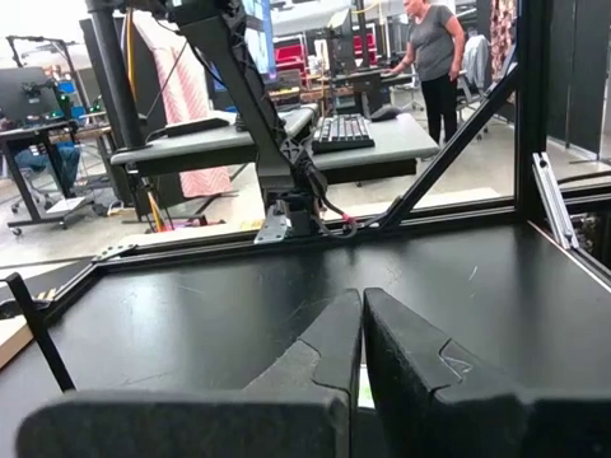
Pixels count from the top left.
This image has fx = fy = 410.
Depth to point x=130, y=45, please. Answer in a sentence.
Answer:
The distance from the camera to point x=130, y=45 is 105.0 cm.
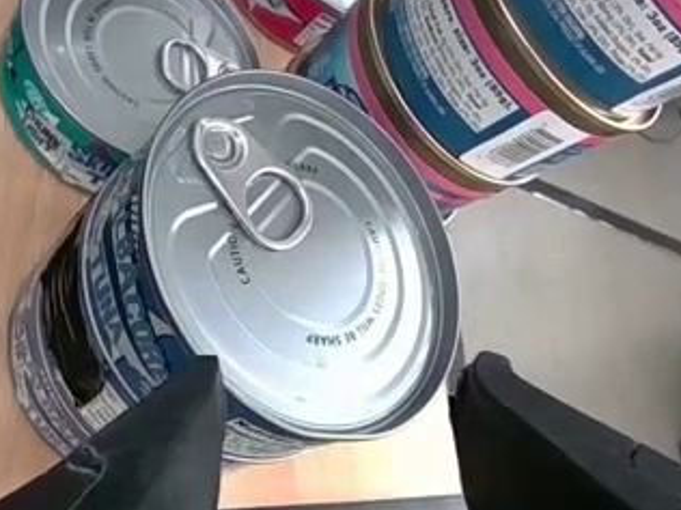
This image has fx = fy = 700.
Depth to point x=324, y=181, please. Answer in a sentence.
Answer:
The distance from the camera to point x=324, y=181 is 16.5 cm.
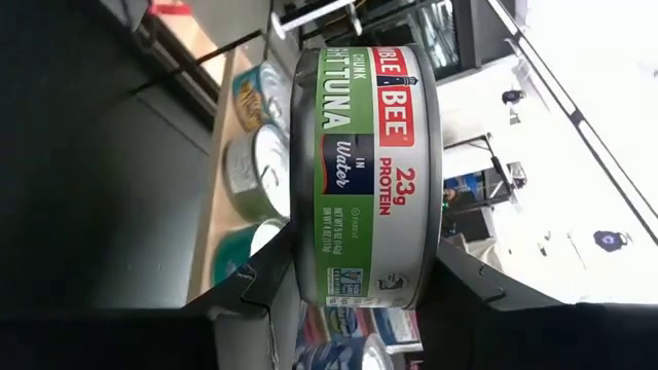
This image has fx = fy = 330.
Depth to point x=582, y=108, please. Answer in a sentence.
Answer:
The distance from the camera to point x=582, y=108 is 286.1 cm.
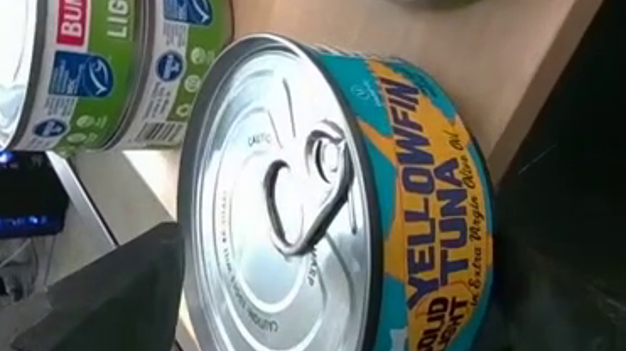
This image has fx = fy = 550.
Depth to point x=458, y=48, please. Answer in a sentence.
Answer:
The distance from the camera to point x=458, y=48 is 12.7 cm.
